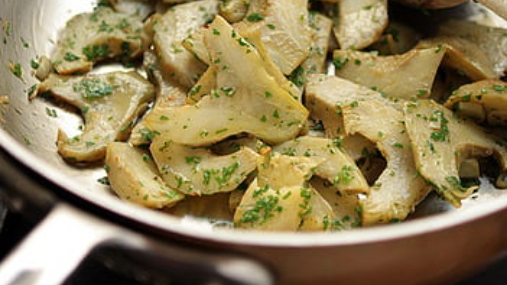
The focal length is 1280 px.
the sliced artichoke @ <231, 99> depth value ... 434 mm
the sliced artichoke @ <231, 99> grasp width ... 40 mm
